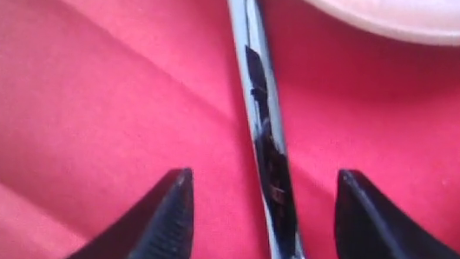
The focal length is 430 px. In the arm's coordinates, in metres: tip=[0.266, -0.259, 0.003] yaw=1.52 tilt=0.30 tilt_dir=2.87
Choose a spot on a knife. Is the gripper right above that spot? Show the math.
Knife: at (248, 44)
Going straight down, the gripper lands at: (265, 186)
Offset right in the image ≈ -0.005 m
Offset up in the image ≈ 0.043 m
Image right, in the arm's axes = (cos(yaw), sin(yaw)) = (cos(1.52), sin(1.52)) = (0.051, 0.999)
Image up, in the arm's axes = (-sin(yaw), cos(yaw)) = (-0.999, 0.051)
Move = offset right · image right + offset up · image up = -0.005 · (0.051, 0.999) + 0.043 · (-0.999, 0.051) = (-0.043, -0.003) m
New position = tip + move = (0.266, -0.259) + (-0.043, -0.003) = (0.223, -0.262) m
Distance to move = √((-0.043)² + (-0.003)²) = 0.043 m
Lined up (within 0.02 m)? 0.043 ≥ 0.02, so no
